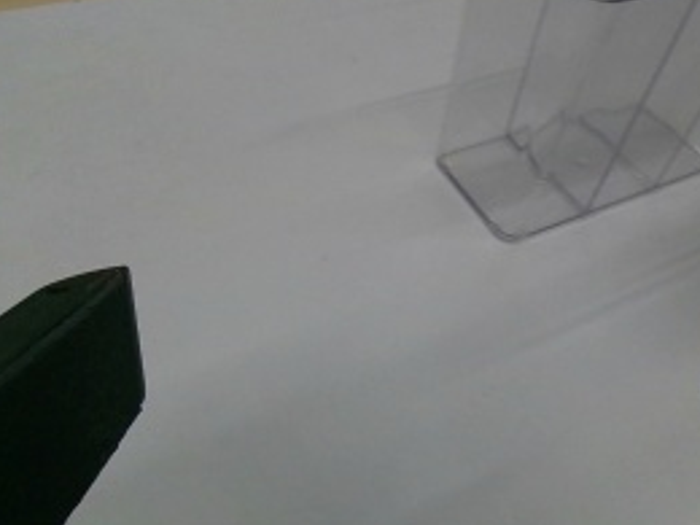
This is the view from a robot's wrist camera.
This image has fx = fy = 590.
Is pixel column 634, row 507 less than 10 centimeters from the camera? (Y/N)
N

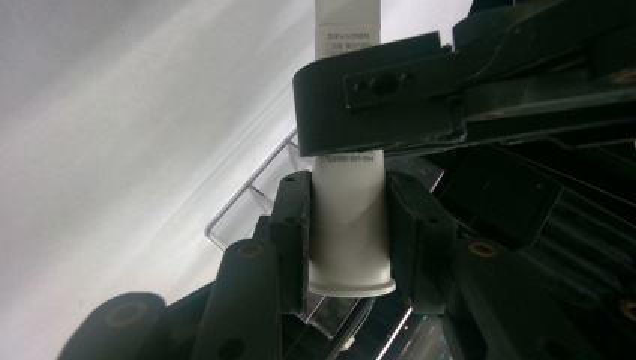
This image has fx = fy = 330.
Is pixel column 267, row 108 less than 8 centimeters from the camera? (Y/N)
N

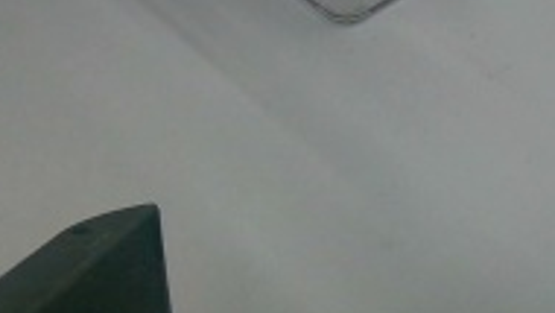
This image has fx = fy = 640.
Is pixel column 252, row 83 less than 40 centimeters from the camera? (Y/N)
Y

